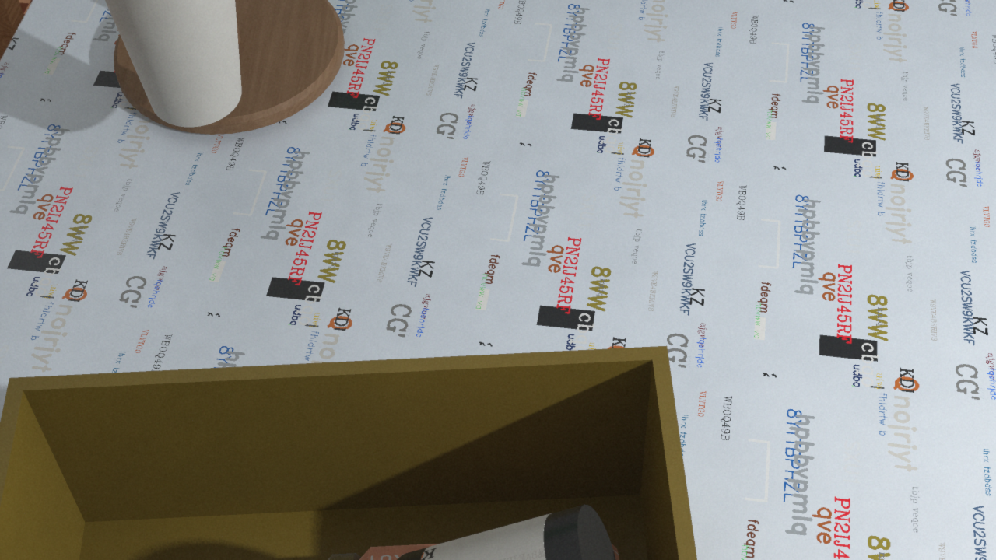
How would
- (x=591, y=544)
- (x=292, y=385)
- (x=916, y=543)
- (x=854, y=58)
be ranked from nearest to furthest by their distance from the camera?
1. (x=591, y=544)
2. (x=292, y=385)
3. (x=916, y=543)
4. (x=854, y=58)

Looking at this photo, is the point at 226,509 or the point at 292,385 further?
the point at 226,509

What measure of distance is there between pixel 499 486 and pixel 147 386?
0.612 feet

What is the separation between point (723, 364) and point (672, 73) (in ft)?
0.769

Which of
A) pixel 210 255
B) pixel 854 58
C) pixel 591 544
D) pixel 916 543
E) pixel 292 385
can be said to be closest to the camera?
pixel 591 544

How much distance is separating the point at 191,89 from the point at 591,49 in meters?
0.279

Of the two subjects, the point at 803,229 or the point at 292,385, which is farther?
the point at 803,229

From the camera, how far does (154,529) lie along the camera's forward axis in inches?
30.01

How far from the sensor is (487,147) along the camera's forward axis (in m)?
0.933

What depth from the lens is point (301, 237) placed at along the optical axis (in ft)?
2.918

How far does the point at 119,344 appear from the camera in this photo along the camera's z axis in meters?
0.842

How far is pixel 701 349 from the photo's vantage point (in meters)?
0.829

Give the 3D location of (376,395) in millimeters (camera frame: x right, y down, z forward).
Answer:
(-56, 53, 690)

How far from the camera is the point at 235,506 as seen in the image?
0.760m

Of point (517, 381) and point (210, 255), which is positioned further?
point (210, 255)

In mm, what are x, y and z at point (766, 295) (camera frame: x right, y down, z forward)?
(153, 9, 852)

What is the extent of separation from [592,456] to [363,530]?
123 millimetres

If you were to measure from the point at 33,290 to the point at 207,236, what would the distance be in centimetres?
10.5

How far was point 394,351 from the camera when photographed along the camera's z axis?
0.834 meters

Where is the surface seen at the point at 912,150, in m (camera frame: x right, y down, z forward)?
(0.256, -0.080, 0.922)

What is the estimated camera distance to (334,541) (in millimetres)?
755

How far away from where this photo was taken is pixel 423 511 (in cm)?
76.5

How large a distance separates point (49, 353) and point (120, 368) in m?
0.044
